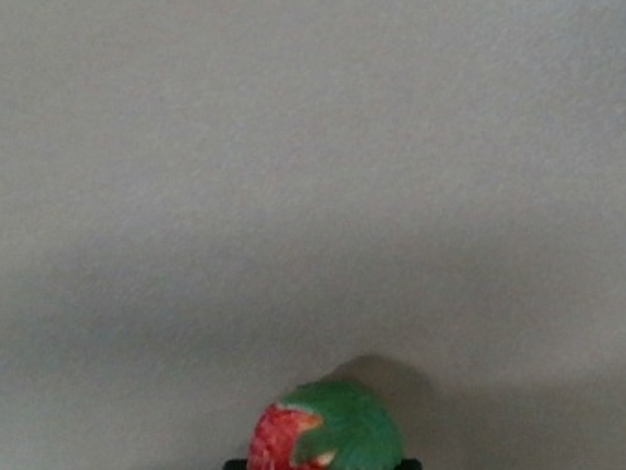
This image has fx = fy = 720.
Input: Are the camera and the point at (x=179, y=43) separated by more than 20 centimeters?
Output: no
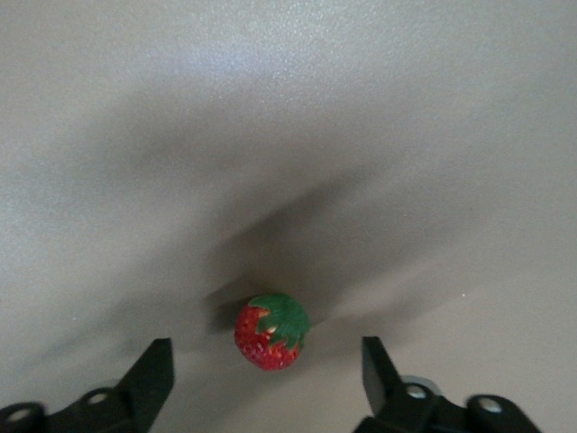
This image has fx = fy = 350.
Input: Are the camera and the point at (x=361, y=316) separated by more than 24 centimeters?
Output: no
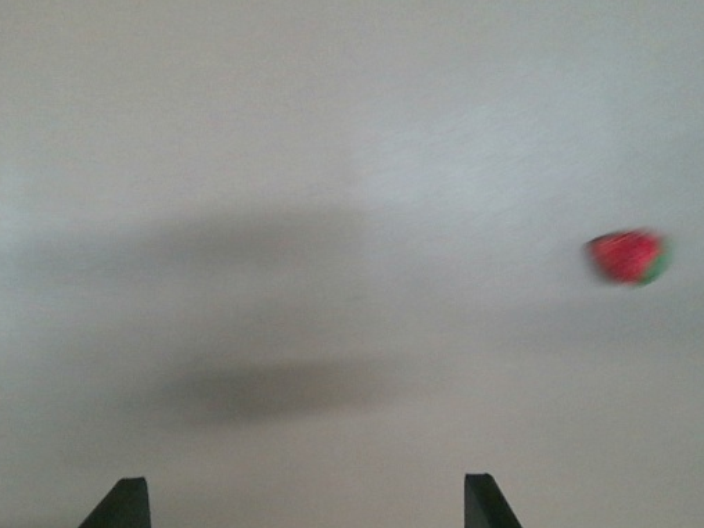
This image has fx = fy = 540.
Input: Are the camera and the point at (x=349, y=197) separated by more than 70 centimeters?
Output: no
